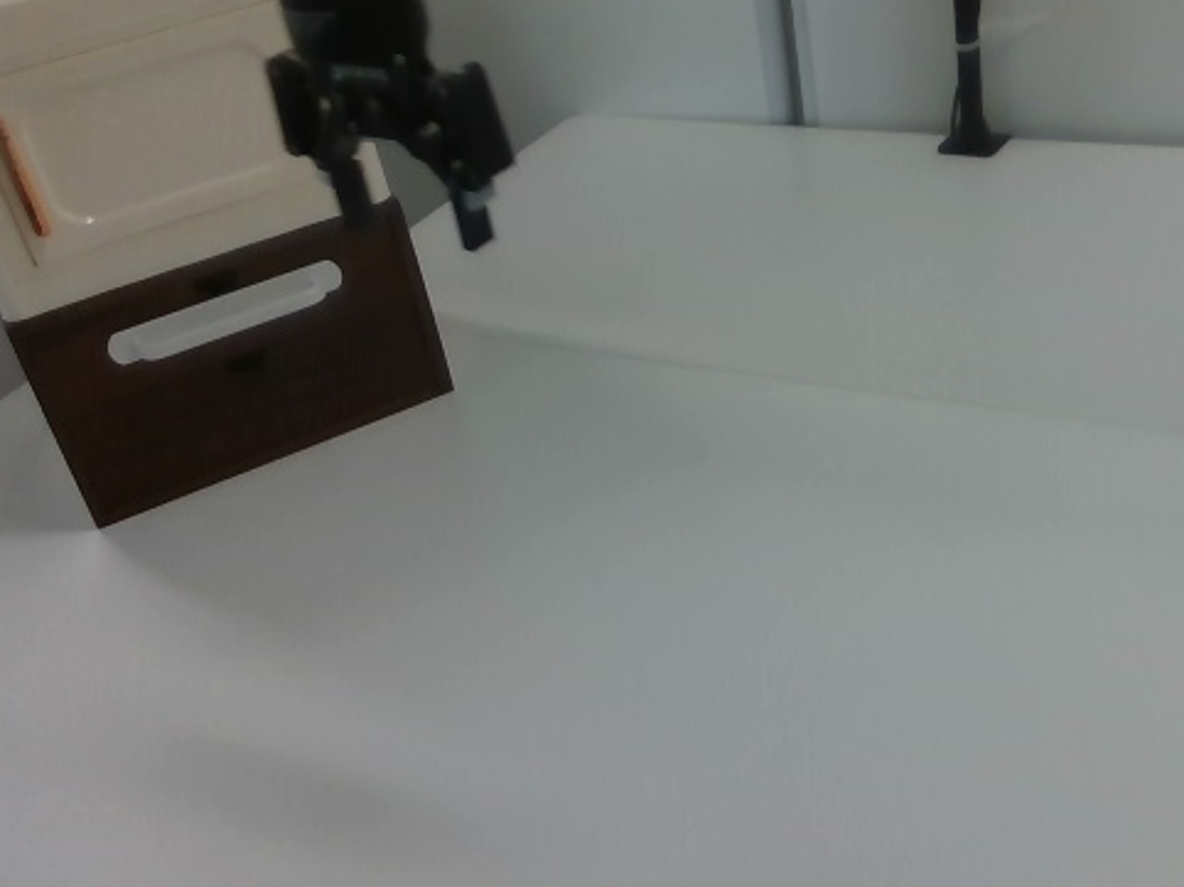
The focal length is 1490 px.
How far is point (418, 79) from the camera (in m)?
0.804
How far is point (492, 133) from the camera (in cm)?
81.8
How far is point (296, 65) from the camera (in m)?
0.852
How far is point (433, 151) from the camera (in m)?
0.819
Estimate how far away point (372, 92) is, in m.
0.815
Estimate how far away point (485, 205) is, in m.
0.844
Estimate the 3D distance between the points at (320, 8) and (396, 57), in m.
0.046
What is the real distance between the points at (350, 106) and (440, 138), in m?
0.056
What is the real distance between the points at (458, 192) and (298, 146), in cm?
11.7
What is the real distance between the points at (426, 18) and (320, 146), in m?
0.110
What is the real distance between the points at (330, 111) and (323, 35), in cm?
6.5
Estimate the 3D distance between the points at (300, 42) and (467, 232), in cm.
13.3
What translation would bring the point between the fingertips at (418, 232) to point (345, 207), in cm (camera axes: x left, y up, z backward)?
4.5, 1.6, -0.6
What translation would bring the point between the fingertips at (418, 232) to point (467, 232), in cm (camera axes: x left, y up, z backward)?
-3.6, -0.5, 3.5
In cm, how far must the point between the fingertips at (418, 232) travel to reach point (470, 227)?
5.2
